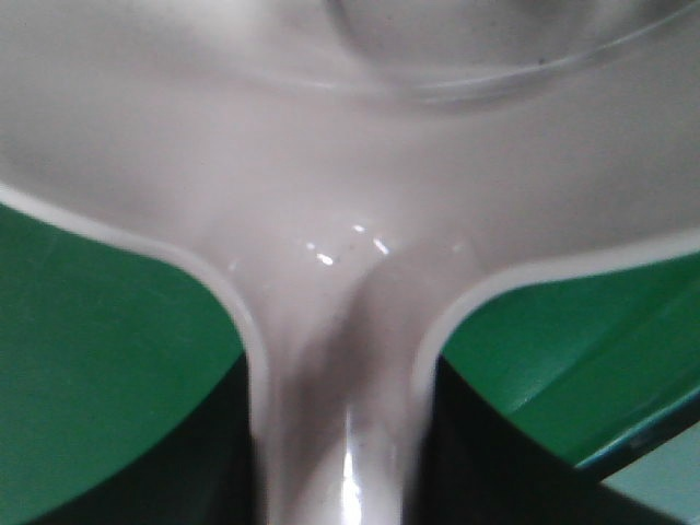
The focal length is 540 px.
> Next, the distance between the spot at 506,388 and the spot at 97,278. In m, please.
Approximately 0.154m.
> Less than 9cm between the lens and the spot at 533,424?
no
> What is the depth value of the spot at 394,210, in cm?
The spot at 394,210 sits about 13.5cm away.
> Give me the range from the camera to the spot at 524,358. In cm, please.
Roughly 18.6cm.
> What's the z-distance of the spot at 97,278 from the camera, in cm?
The depth is 19.3cm.
